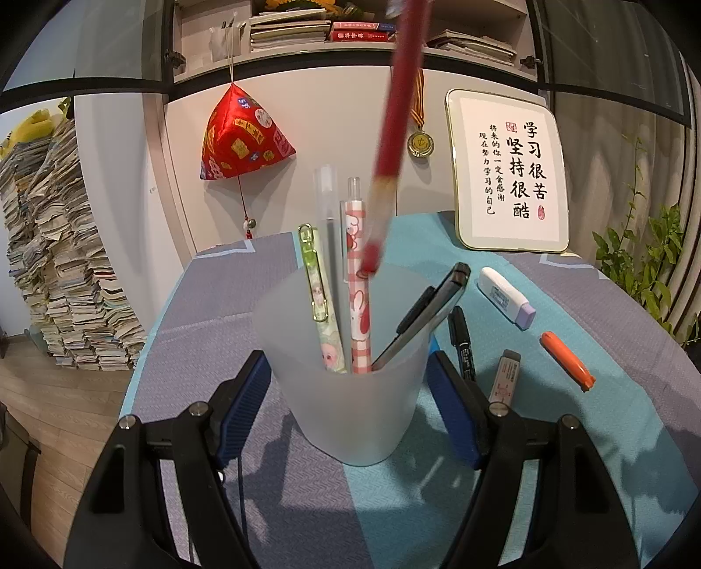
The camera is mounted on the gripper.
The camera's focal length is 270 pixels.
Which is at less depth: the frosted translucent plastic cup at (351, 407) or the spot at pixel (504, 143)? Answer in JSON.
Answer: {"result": "frosted translucent plastic cup at (351, 407)"}
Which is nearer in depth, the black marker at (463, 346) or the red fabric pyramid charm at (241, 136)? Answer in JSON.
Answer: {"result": "black marker"}
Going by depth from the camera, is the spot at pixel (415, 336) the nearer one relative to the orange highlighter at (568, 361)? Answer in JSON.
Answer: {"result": true}
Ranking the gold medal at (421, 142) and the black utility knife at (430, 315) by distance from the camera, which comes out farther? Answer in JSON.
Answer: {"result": "gold medal"}
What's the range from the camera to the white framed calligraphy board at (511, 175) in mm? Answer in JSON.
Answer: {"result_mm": 303}
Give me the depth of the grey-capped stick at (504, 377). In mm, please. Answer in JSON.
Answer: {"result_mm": 158}
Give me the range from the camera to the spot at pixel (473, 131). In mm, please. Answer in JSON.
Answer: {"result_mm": 299}
